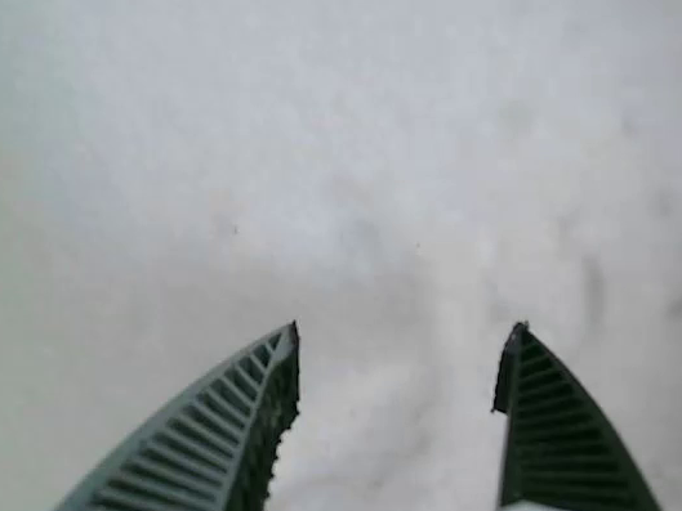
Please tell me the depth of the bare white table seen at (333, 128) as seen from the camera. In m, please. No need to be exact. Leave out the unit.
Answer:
0.14
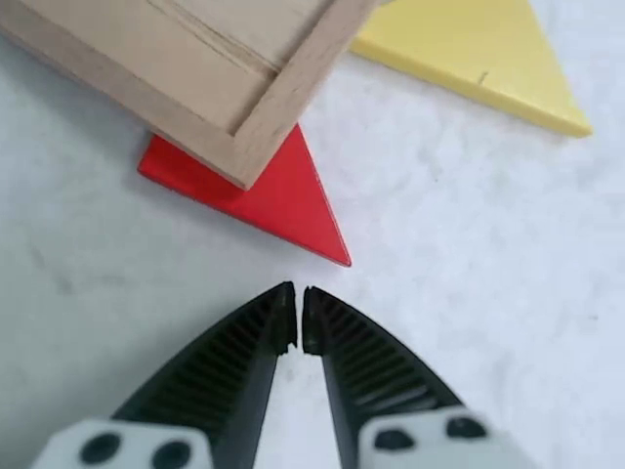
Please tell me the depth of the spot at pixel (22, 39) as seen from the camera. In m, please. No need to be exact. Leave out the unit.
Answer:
0.12
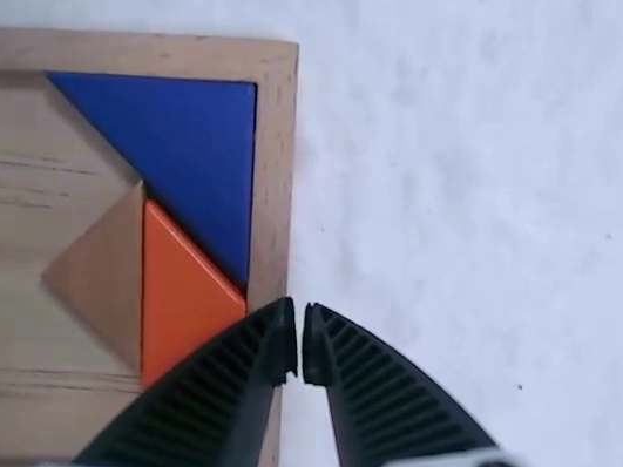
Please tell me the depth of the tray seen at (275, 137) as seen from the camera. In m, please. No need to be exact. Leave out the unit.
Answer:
0.13
